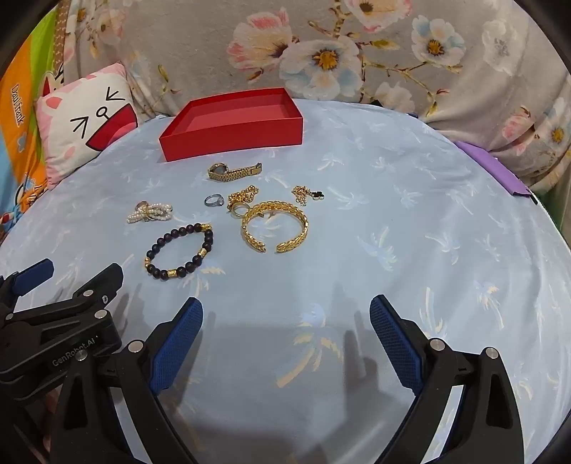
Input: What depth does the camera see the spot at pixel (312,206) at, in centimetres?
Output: 22.8
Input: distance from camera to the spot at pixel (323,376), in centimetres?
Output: 11.2
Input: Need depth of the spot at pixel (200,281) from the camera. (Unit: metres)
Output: 0.161
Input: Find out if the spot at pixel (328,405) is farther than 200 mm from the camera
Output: No
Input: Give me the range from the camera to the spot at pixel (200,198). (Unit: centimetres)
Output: 24.1
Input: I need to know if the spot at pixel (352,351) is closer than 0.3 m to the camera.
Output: Yes
